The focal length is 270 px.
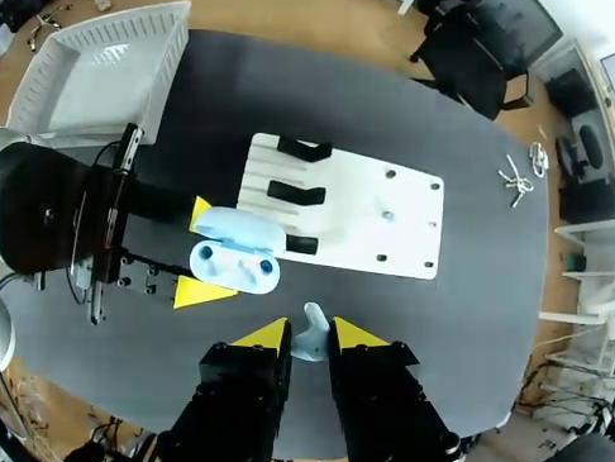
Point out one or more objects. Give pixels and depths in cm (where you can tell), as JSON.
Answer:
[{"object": "small pale-blue earbud", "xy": [315, 320]}, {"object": "open pale-blue plastic earbud case", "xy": [238, 263], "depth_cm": 13.7}]

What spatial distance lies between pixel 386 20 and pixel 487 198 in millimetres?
1602

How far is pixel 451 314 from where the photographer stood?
37.9 cm

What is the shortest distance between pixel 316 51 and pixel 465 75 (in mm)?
913

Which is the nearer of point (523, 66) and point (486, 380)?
point (486, 380)

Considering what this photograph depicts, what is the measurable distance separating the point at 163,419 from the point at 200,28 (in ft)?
5.541

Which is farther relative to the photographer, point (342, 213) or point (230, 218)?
point (342, 213)

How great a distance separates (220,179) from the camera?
338 millimetres

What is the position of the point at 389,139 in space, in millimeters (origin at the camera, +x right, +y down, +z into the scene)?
(125, -141, 384)

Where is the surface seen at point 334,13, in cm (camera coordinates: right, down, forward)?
(15.0, -133.7, 123.8)

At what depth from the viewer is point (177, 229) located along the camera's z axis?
32.2 cm

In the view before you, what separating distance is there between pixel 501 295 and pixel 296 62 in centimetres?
55.6

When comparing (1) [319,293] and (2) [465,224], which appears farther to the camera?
(2) [465,224]

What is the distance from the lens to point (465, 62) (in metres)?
0.884

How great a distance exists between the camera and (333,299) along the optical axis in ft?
1.145

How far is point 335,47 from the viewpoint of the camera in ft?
4.007

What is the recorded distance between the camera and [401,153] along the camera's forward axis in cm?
38.5

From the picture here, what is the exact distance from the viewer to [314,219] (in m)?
0.346
